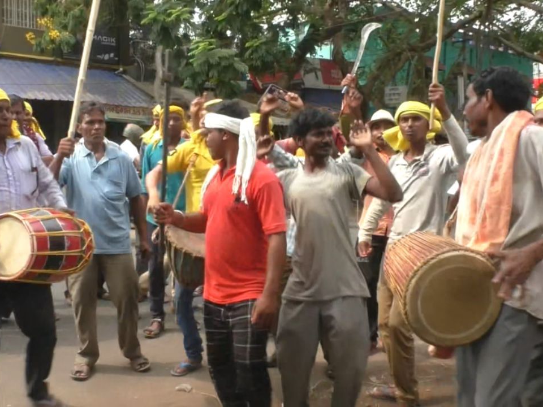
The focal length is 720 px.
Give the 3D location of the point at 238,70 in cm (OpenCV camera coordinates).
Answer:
(-58, -238, 1291)

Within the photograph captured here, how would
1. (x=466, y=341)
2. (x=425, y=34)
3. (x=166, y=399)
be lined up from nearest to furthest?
(x=466, y=341), (x=166, y=399), (x=425, y=34)

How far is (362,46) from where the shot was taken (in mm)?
4096

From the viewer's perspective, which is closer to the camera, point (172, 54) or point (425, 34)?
point (172, 54)

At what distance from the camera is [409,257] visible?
134 inches

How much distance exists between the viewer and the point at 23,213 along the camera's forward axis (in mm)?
3825

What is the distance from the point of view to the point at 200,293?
24.6 ft

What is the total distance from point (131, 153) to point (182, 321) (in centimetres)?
447

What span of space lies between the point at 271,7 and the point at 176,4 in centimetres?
210

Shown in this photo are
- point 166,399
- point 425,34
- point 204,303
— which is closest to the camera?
point 204,303

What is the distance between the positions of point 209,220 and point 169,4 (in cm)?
1062

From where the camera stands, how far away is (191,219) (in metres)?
4.09

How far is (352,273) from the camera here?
3.90 metres

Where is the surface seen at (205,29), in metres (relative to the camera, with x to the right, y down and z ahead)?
(-1.26, -3.30, 13.64)

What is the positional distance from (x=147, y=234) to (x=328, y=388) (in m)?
1.84

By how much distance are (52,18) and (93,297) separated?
13593mm

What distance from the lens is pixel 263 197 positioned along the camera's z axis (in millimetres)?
3637

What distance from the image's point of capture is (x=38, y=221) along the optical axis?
3829 mm

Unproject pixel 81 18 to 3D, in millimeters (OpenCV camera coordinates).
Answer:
(-4331, -4205, 16249)

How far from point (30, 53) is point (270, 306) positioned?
53.4 ft

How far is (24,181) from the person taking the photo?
13.5ft

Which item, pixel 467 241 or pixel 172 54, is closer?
pixel 467 241
